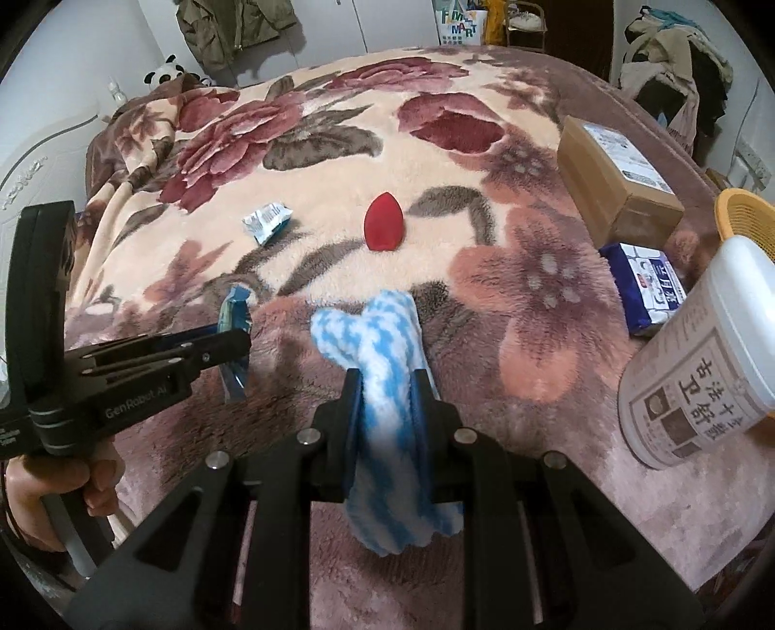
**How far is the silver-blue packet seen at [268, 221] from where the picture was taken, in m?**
Around 0.30 m.

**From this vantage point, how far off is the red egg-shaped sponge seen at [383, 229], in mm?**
273 mm from the camera.

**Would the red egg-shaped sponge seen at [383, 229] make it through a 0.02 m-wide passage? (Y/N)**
N.

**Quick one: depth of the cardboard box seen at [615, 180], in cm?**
Depth: 19 cm.

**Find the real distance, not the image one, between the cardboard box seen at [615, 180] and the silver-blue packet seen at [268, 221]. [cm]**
About 35 cm, straight-line.

